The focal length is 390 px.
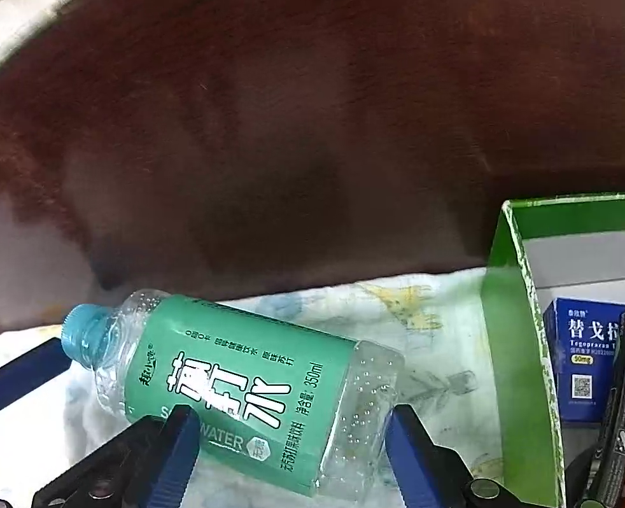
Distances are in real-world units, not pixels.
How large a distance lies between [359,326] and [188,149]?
10.7 cm

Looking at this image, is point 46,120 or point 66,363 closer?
point 46,120

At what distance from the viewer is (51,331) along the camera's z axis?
0.196 metres

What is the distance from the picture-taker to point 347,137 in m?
0.111

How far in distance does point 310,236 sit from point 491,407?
105 millimetres

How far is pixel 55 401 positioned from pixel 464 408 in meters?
0.236

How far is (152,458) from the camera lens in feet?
0.254

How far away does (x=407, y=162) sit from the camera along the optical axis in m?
0.118

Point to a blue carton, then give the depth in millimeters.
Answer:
[594,360], 128 millimeters

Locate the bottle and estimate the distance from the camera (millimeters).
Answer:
(244, 392), 107 millimeters

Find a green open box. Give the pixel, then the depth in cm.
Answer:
(517, 322), 11.5 cm

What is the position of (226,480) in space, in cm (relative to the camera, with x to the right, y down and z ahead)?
(-3.9, 10.2, 15.4)

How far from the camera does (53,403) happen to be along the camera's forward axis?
19.6 cm

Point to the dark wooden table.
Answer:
(326, 118)

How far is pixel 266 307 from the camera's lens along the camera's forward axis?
17.7 cm

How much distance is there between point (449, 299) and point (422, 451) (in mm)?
96

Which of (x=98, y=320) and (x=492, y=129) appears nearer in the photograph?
(x=492, y=129)

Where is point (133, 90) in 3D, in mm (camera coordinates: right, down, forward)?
(-48, -47, 93)

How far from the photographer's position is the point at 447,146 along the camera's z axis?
0.371ft

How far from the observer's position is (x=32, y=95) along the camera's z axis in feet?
0.285

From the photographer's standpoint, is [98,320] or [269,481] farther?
[98,320]
